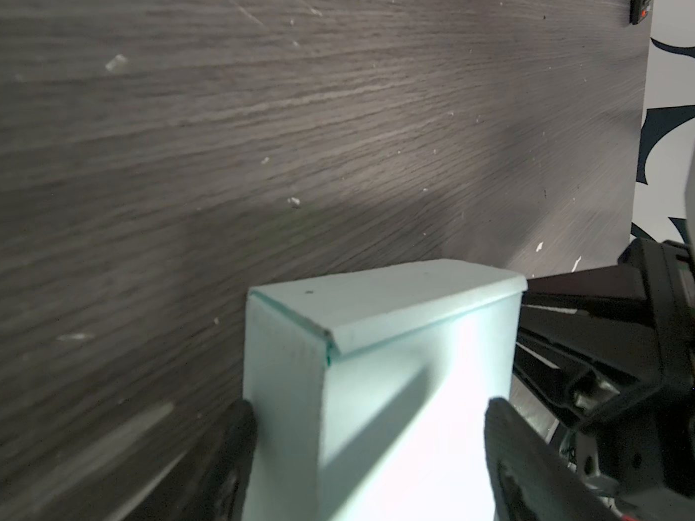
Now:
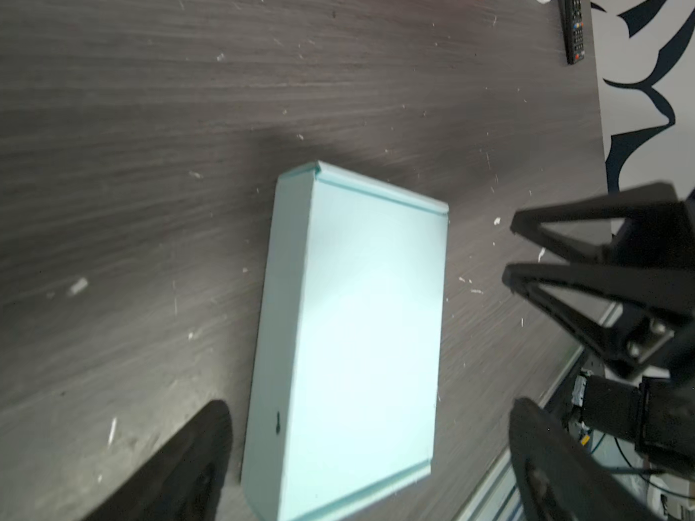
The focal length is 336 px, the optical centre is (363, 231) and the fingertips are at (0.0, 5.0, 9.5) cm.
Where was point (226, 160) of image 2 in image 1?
[147, 285]
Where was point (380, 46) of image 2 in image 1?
[427, 13]
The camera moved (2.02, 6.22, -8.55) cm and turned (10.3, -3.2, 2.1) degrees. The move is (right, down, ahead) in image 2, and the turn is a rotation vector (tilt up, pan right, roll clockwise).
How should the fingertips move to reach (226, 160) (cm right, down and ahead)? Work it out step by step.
In image 1: (147, 285)
Lens distortion: small
With the camera's turn undone = (147, 285) rotated by (-10.3, 3.2, -2.1) degrees = (166, 354)
Disparity in y = 354 − 160 = 194 px
Pixels from centre = 354 − 231 = 123 px
Depth = (focal length × move down − pixels from centre × move ahead) ÷ disparity = (336 × 6.22 − 123 × (-8.55)) ÷ 194 = (2089.92 − (-1051.65)) ÷ 194 = 3141.57 ÷ 194 = 16.2 cm
Right of the camera ≈ -6.6 cm
Down from the camera ≈ -3.2 cm
Offset = (right, down, depth) − fingertips = (-6.6, -3.2, 16.2) − (0.0, 5.0, 9.5) = (-6.6, -8.2, 6.7) cm
If I closed now, would that point be between the fingertips? no
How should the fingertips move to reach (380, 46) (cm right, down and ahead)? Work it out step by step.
In image 1: (427, 13)
Lens distortion: small
With the camera's turn undone = (427, 13) rotated by (-10.3, 3.2, -2.1) degrees = (433, 87)
Disparity in x = 433 − 380 = 53 px
Pixels from centre = 433 − 363 = 70 px
Depth = (focal length × move right − pixels from centre × move ahead) ÷ disparity = (336 × 2.02 − 70 × (-8.55)) ÷ 53 = (678.72 − (-598.5)) ÷ 53 = 1277.22 ÷ 53 = 24.1 cm
Right of the camera ≈ 1.2 cm
Down from the camera ≈ -12.4 cm
Offset = (right, down, depth) − fingertips = (1.2, -12.4, 24.1) − (0.0, 5.0, 9.5) = (1.2, -17.4, 14.6) cm
If I closed now, would that point be between the fingertips? no
